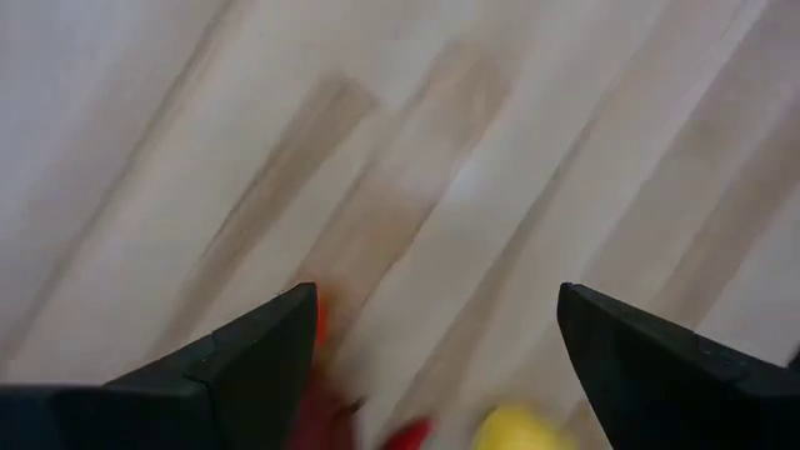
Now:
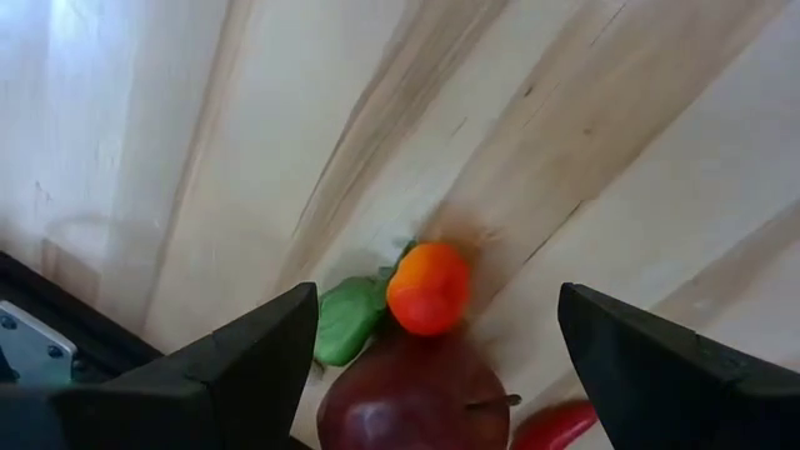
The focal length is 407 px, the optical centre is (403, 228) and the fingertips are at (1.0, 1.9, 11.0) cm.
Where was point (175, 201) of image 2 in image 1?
[63, 263]
